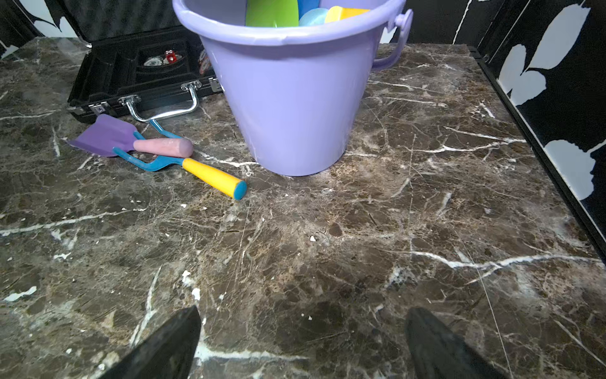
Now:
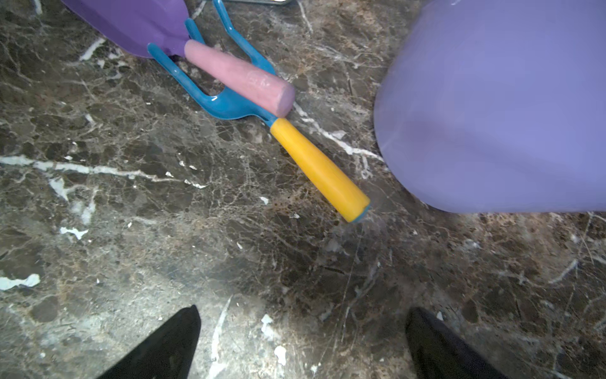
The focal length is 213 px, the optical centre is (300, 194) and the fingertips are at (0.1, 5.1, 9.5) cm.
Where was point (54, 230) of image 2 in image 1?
[49, 258]
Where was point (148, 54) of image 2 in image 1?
[113, 153]
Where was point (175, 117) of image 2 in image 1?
[129, 179]
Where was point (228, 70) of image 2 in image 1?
[154, 144]
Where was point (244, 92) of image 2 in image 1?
[163, 151]
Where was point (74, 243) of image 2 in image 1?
[61, 262]
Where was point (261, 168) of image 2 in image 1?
[181, 189]
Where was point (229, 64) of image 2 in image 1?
[154, 141]
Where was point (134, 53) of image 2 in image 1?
[106, 155]
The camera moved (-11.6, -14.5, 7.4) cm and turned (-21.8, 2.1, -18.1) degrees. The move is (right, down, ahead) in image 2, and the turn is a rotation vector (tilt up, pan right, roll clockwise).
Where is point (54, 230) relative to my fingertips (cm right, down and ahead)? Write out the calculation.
Match in image 1: (49, 258)
Lens distortion: small
With the camera's turn undone = (49, 258) rotated by (21.8, -2.1, 18.1) degrees = (26, 89)
Parallax in y = 89 − 230 = -141 px
Pixels from centre = 89 − 194 = -105 px
Depth = (focal length × move down − pixels from centre × move ahead) / parallax = (213 × (-14.5) − (-105) × 7.4) / (-141) = (-3088.5 − (-777)) / (-141) = -2311.5 / (-141) = 16.4 cm
Right of the camera ≈ -19.1 cm
Down from the camera ≈ 2.5 cm
From the fingertips = (right, down, depth) − fingertips = (-19.1, 2.5, 16.4) − (0.1, 5.1, 9.5) = (-19.2, -2.6, 6.9) cm
Between the fingers? no
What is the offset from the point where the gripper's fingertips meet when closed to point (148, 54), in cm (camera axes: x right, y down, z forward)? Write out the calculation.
Match in image 1: (113, 153)
Lens distortion: small
With the camera's turn undone = (113, 153) rotated by (21.8, -2.1, 18.1) degrees = (94, -25)
Parallax in y = -25 − 54 = -79 px
Pixels from centre = -25 − 194 = -219 px
Depth = (focal length × move down − pixels from centre × move ahead) / parallax = (213 × (-14.5) − (-219) × 7.4) / (-79) = (-3088.5 − (-1620.6)) / (-79) = -1467.9 / (-79) = 18.6 cm
Right of the camera ≈ -13.3 cm
Down from the camera ≈ -11.5 cm
From the fingertips = (right, down, depth) − fingertips = (-13.3, -11.5, 18.6) − (0.1, 5.1, 9.5) = (-13.4, -16.6, 9.1) cm
Between the fingers? no
